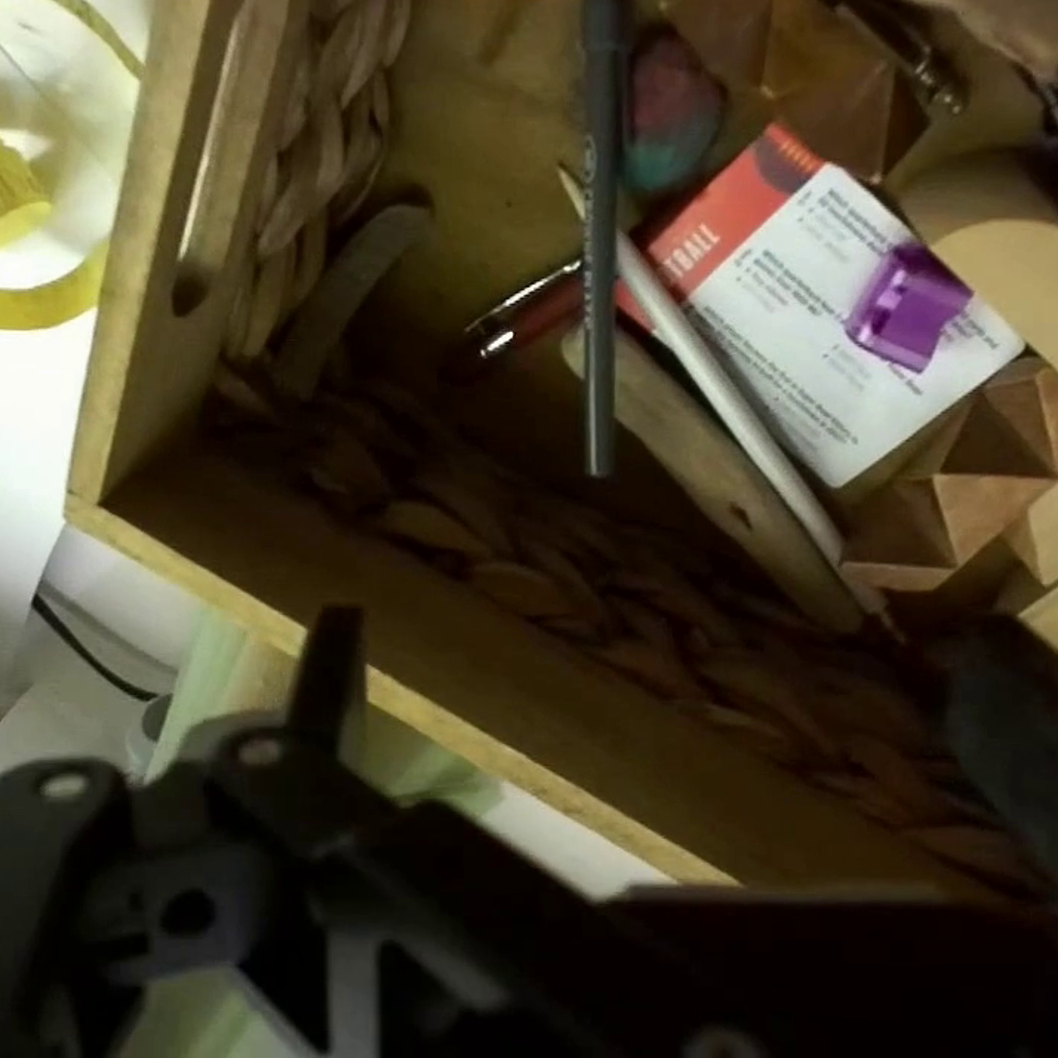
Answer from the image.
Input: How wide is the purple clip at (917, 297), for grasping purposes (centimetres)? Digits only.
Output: 2.1
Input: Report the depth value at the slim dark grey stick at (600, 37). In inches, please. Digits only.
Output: 10.2
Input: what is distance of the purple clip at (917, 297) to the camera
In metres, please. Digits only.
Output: 0.263
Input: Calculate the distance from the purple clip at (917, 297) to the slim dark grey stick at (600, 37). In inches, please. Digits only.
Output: 3.9
